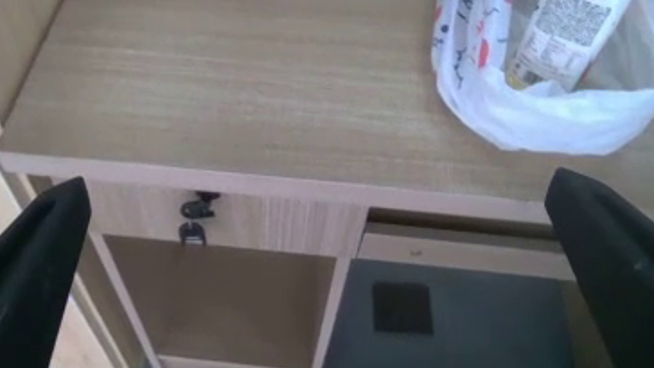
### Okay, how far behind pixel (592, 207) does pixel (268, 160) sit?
Roughly 36.7 centimetres farther from the camera.

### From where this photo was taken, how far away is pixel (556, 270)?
61.5 centimetres or so.

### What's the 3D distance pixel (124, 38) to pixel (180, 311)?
approx 58.9 centimetres

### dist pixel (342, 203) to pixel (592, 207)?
Around 38.3 centimetres, point to point.

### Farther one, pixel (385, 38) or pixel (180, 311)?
Pixel (180, 311) lies farther out.

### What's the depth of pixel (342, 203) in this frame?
Maybe 50.2 centimetres.

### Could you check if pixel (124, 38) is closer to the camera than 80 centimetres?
Yep

